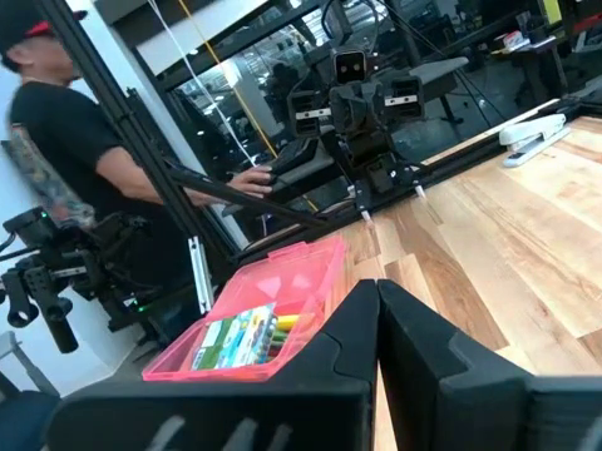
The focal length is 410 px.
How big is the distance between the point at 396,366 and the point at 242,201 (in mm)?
710

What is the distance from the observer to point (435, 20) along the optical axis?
331.4cm

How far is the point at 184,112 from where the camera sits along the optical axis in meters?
3.87

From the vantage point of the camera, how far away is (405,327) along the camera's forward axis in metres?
0.07

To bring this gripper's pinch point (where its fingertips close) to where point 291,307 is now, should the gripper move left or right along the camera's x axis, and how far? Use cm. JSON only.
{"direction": "left", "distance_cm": 3.3}

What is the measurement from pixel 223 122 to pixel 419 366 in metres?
3.97

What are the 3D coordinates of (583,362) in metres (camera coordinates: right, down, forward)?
(0.199, 0.097, 0.266)

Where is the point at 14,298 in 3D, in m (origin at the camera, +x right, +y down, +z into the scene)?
(-0.468, 0.121, 0.710)

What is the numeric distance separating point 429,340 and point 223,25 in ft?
13.21

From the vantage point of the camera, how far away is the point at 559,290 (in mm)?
339

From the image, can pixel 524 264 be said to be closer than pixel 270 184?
Yes

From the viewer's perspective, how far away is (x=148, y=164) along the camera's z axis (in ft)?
2.55

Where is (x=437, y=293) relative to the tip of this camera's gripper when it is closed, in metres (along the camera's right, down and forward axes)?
(0.126, 0.056, 0.321)

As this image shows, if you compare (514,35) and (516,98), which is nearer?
(514,35)

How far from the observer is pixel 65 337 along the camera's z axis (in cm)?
72.4

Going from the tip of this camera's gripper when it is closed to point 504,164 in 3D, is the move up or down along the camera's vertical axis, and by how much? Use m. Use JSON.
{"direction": "up", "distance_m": 0.119}

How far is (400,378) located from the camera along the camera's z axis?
0.08 metres

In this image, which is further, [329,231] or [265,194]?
[265,194]

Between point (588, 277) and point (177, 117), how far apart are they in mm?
3907

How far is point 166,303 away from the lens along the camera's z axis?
87.4 cm

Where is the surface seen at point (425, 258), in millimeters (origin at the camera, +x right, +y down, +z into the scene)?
(161, 43, 510)

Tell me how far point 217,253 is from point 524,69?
2500mm

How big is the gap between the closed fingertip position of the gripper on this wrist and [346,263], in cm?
51.3

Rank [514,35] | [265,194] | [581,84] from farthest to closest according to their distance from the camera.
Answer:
1. [581,84]
2. [514,35]
3. [265,194]

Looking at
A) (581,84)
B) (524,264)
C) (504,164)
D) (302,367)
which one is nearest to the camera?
(302,367)

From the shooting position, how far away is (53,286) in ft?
2.38

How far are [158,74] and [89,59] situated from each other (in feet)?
11.18
